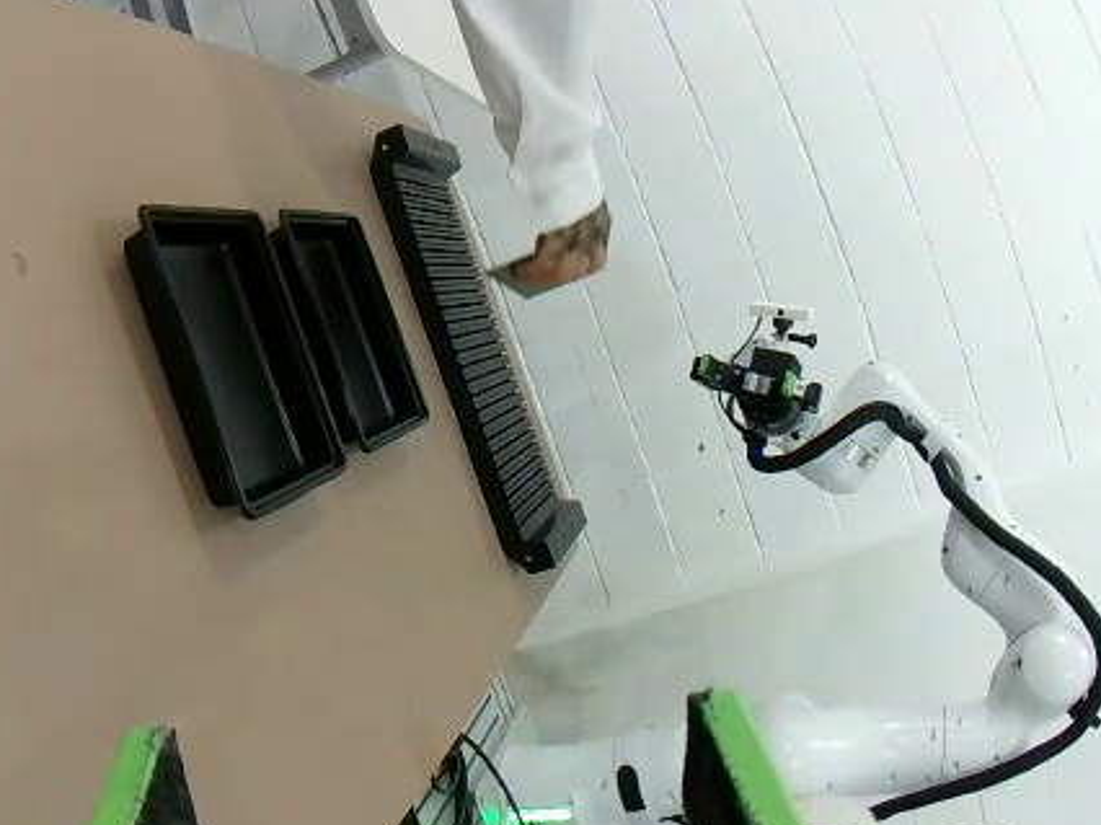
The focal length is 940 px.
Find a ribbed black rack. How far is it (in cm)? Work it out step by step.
Pixel: (536, 523)
Edge pixels: (400, 127), (554, 564)
Size in the image = sqrt((554 - 400)^2 + (564 - 127)^2) = 463 px
Real size: about 47.1 cm
Depth = focal length * real size / size in the image = 940 * 47.1 / 463 = 95.6 cm
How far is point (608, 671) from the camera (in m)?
2.205
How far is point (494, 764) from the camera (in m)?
1.068
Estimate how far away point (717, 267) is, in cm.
197.2
